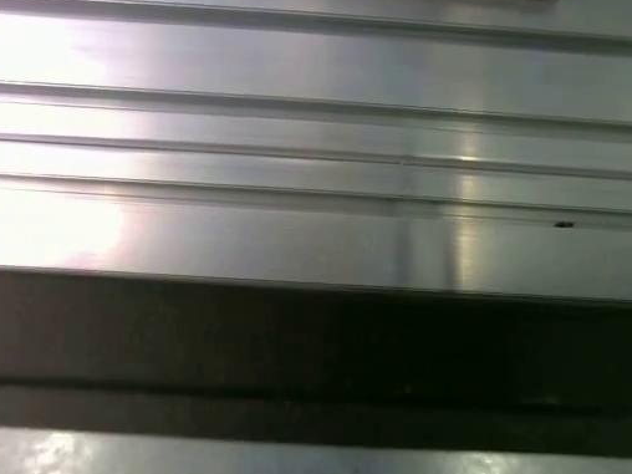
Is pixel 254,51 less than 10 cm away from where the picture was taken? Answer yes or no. No.
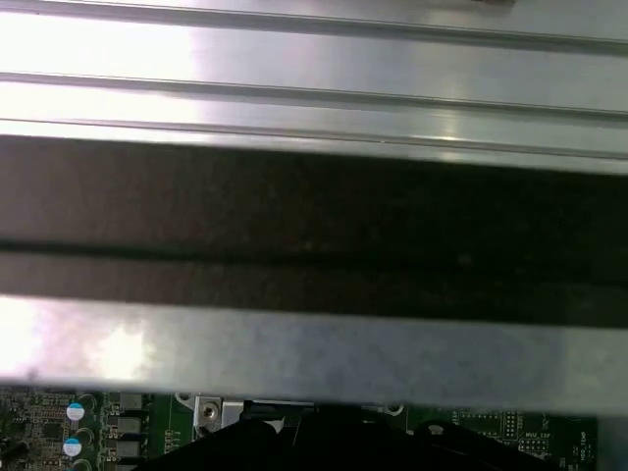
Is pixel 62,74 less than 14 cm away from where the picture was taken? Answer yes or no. No.
